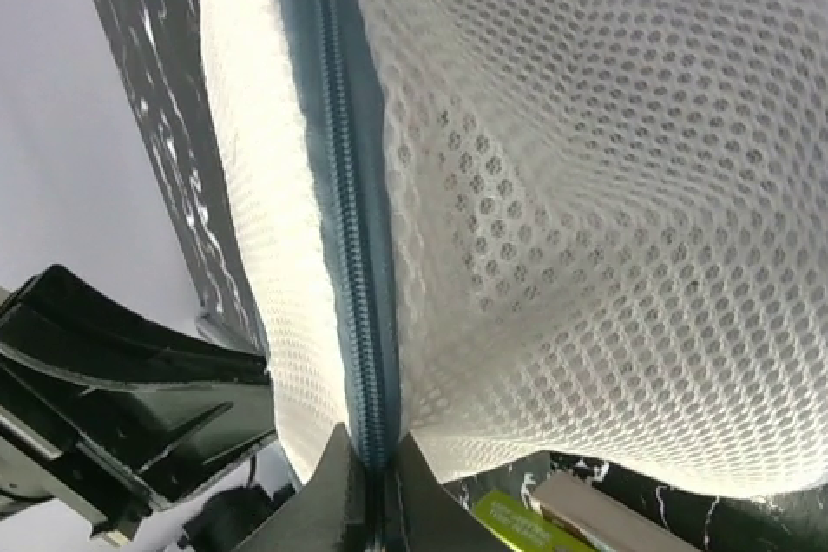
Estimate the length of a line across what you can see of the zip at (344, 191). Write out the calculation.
Actual span ~ 1.1 cm
Endpoints: (316, 196), (384, 185)
Apparent span = sqrt((384 - 316)**2 + (196 - 185)**2) = 69 px
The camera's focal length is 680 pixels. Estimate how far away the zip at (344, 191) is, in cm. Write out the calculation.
Distance from the camera = focal length * actual span / apparent span = 680 * 1.1 / 69 = 10.8 cm
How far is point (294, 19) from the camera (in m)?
0.102
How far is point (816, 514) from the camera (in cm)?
24.3
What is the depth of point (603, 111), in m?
0.132
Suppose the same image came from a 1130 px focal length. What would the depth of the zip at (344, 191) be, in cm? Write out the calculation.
Distance from the camera = focal length * actual span / apparent span = 1130 * 1.1 / 69 = 18.0 cm
